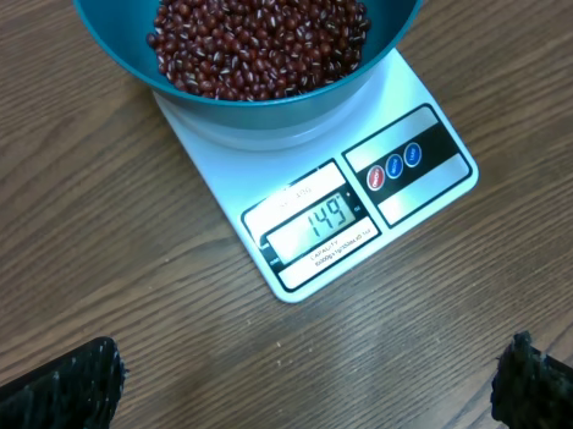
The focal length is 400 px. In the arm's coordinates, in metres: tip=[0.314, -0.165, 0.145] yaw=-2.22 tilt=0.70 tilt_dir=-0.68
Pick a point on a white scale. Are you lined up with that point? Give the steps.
White scale: pixel (354, 172)
Going straight down, the gripper lands at: (307, 337)
Error right in the picture ~ 0.026 m
Error up in the picture ~ 0.099 m
Picture right, in the arm's axes = (cos(yaw), sin(yaw)) = (cos(-2.22), sin(-2.22)) = (-0.605, -0.797)
Picture up, in the arm's axes = (-sin(yaw), cos(yaw)) = (0.797, -0.605)
Move = error right * picture right + error up * picture up = 0.026 * (-0.605, -0.797) + 0.099 * (0.797, -0.605) = (0.063, -0.081) m
Goal = tip + move = (0.314, -0.165) + (0.063, -0.081) = (0.377, -0.246) m
Length of the move = sqrt(0.063**2 + (-0.081)**2) = 0.103 m
Lined up (within 0.02 m)? 0.103 >= 0.02, so no
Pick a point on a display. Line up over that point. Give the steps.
Display: pixel (328, 218)
Going straight down, the gripper lands at: (307, 337)
Error right in the picture ~ 0.010 m
Error up in the picture ~ 0.071 m
Picture right, in the arm's axes = (cos(yaw), sin(yaw)) = (cos(-2.22), sin(-2.22)) = (-0.605, -0.797)
Picture up, in the arm's axes = (-sin(yaw), cos(yaw)) = (0.797, -0.605)
Move = error right * picture right + error up * picture up = 0.010 * (-0.605, -0.797) + 0.071 * (0.797, -0.605) = (0.051, -0.051) m
Goal = tip + move = (0.314, -0.165) + (0.051, -0.051) = (0.365, -0.216) m
Length of the move = sqrt(0.051**2 + (-0.051)**2) = 0.072 m
Lined up before the move (within 0.02 m)? 0.072 >= 0.02, so no
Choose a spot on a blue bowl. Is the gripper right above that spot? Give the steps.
Blue bowl: pixel (117, 18)
Going straight down, the gripper lands at: (307, 337)
Error right in the picture ~ -0.101 m
Error up in the picture ~ 0.158 m
Picture right, in the arm's axes = (cos(yaw), sin(yaw)) = (cos(-2.22), sin(-2.22)) = (-0.605, -0.797)
Picture up, in the arm's axes = (-sin(yaw), cos(yaw)) = (0.797, -0.605)
Move = error right * picture right + error up * picture up = -0.101 * (-0.605, -0.797) + 0.158 * (0.797, -0.605) = (0.187, -0.015) m
Goal = tip + move = (0.314, -0.165) + (0.187, -0.015) = (0.501, -0.180) m
Length of the move = sqrt(0.187**2 + (-0.015)**2) = 0.188 m
Lined up (within 0.02 m)? 0.188 >= 0.02, so no
